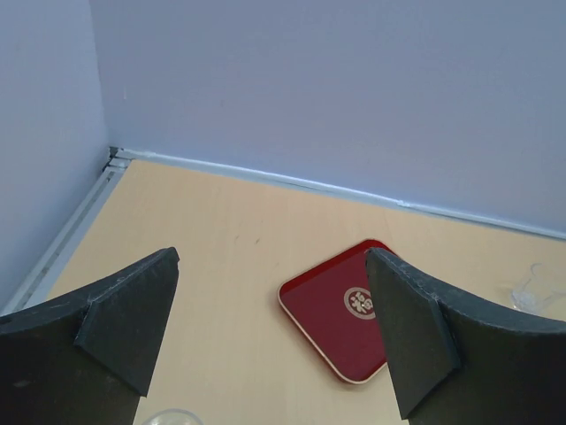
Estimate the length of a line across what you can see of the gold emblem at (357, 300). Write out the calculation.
Physical size: about 5.3 cm
Opposite edges: (354, 286), (362, 319)
Apparent size = sqrt((362 - 354)^2 + (319 - 286)^2) = 34 px
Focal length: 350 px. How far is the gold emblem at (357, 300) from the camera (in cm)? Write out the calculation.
Depth = focal length * physical size / apparent size = 350 * 5.3 / 34 = 54.6 cm
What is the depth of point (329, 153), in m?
0.683
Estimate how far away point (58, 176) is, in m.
0.516
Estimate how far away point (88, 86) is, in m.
0.561
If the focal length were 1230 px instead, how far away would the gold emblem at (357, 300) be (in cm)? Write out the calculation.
Depth = focal length * physical size / apparent size = 1230 * 5.3 / 34 = 191.7 cm
